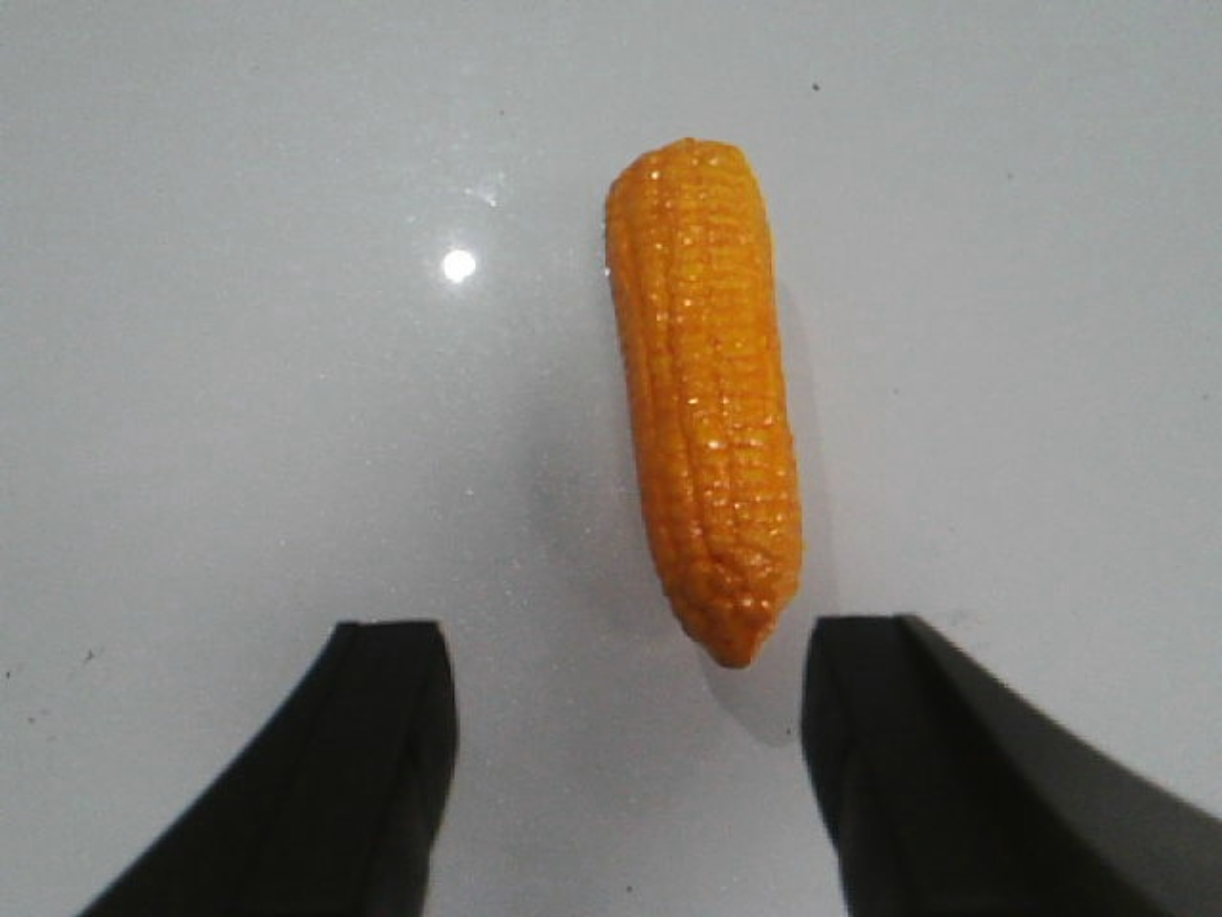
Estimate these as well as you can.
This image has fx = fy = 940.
- The corn width? [metres] Roughly is fine. Answer in a sentence.
- I'd put it at 0.04 m.
- Looking at this picture, how long is the corn? [metres] Roughly is fine. Tell me briefly.
- close to 0.13 m
- What's the camera's distance to the corn? [metres] Roughly is fine. Tell me briefly.
- Roughly 0.22 m from the viewpoint.
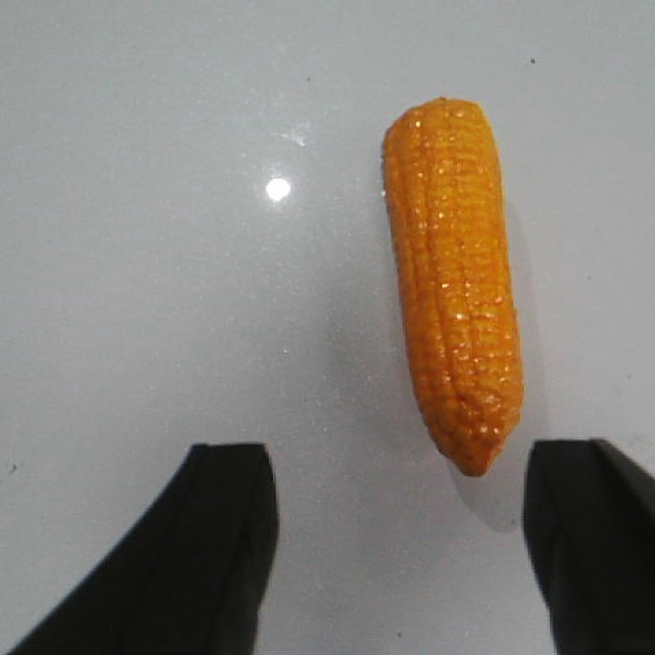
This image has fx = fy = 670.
- The orange-yellow kernelled corn cob width? [metres] Roughly is fine. Answer in a sentence.
- I'd put it at 0.04 m.
- Looking at this picture, how long is the orange-yellow kernelled corn cob? [metres] Roughly is fine. Tell me briefly.
- close to 0.13 m
- What's the camera's distance to the orange-yellow kernelled corn cob? [metres] Roughly is fine. Tell me briefly.
- Roughly 0.22 m from the viewpoint.
